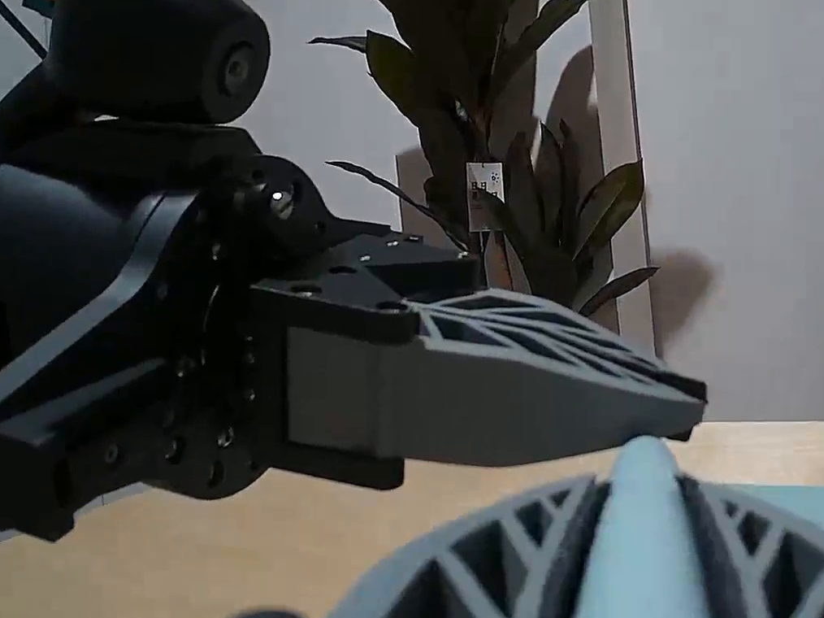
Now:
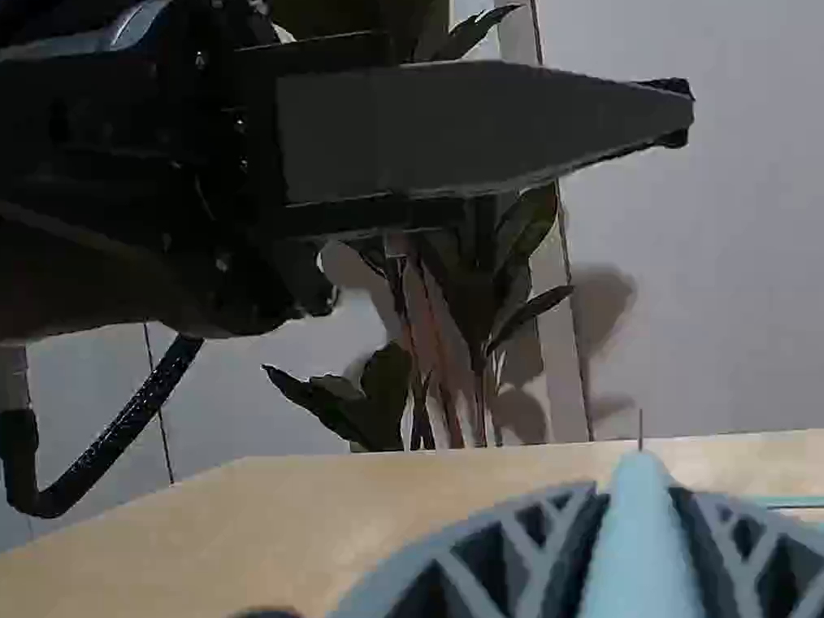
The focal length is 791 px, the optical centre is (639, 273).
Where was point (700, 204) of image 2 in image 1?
[789, 188]
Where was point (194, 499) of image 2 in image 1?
hidden
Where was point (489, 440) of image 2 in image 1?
hidden
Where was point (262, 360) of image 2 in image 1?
hidden
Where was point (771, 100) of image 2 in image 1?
out of view
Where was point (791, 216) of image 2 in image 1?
out of view
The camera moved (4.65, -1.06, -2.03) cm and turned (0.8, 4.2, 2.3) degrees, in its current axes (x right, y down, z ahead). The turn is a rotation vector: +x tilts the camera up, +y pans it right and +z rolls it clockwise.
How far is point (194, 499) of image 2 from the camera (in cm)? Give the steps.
Match in image 1: hidden, so can't triangulate
Estimated depth ≈ 51.6 cm
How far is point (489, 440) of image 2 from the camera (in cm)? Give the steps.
Match in image 1: hidden, so can't triangulate
Estimated depth ≈ 159.8 cm
